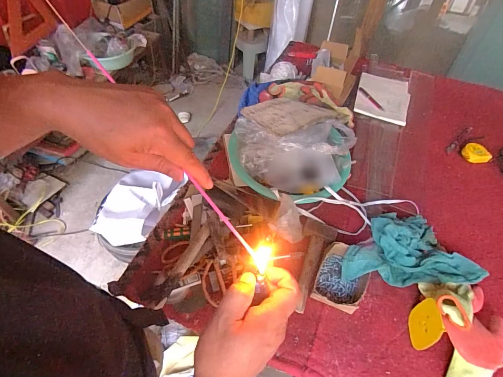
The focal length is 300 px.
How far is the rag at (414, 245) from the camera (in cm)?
69.6
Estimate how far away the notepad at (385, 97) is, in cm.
109.0
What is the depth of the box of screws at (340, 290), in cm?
65.1
